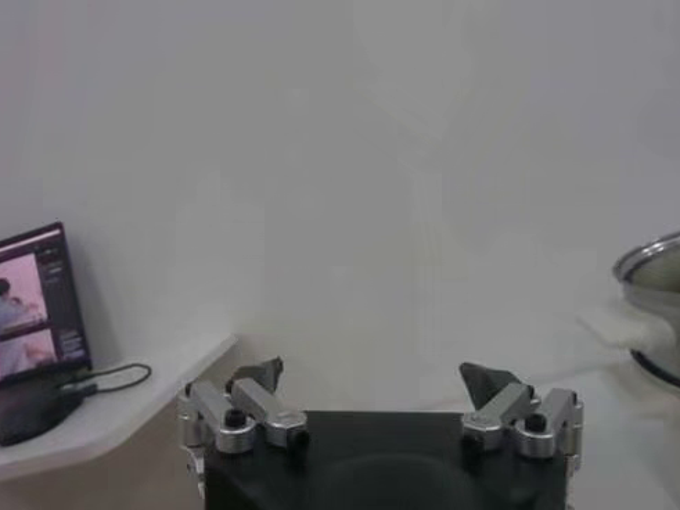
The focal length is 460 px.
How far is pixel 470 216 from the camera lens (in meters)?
0.678

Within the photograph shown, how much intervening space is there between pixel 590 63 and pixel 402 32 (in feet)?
0.880

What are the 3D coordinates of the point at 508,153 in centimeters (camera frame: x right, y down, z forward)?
(24.8, -14.9, 65.7)

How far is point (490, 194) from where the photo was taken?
0.669 metres

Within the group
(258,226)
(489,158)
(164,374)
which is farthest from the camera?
(258,226)

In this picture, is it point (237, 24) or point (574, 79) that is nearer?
point (574, 79)

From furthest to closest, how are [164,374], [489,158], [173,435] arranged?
[173,435]
[489,158]
[164,374]

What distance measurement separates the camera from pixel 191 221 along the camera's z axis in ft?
2.461

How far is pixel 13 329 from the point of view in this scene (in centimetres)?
77.3

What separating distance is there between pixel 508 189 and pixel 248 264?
420 millimetres

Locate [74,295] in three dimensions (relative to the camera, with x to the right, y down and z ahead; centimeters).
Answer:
(-43.5, 6.7, 75.6)

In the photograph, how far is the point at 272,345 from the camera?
2.480 ft

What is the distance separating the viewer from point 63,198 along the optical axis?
782mm

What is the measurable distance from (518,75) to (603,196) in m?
0.212

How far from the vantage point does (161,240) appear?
763 mm

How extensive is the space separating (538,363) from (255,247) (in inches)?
18.81

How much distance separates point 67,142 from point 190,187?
8.97 inches

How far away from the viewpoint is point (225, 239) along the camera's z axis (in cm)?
74.5

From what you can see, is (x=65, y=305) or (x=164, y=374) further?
(x=65, y=305)

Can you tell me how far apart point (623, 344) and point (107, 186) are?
76.1cm

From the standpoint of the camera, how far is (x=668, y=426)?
0.372m

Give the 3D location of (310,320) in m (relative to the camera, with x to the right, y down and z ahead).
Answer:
(-0.046, 0.106, 0.739)
